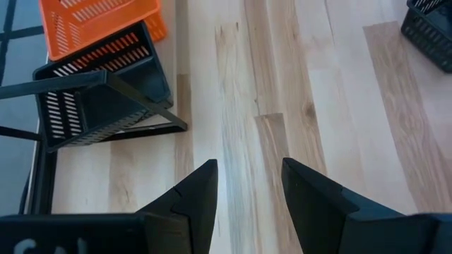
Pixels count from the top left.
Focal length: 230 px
> Distance from the jaw tips to the red-orange basket @ column 80, row 21 along the approach axis?
29.0 cm
> Left or right of the claw is the red-orange basket @ column 80, row 21?
left
> Estimate how much forward motion is left before the fingertips draw level with the black basket @ column 427, row 23.
19.9 cm
> how far up or down should you move the gripper, in its own frame, to line up on the red-orange basket @ column 80, row 21?
up by 9.3 cm
> Tell me whether the black basket @ column 427, row 23 is left or right of the end effector.
right
